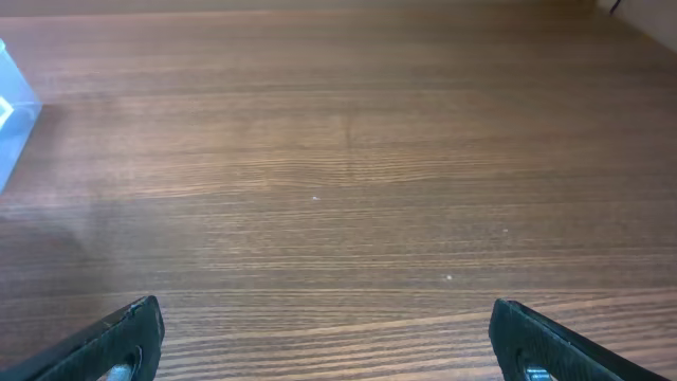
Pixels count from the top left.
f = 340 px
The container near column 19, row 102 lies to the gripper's left.
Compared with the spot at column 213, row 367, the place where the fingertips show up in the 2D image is higher.
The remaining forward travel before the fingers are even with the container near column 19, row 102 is 26.9cm.
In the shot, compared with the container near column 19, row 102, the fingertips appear lower.
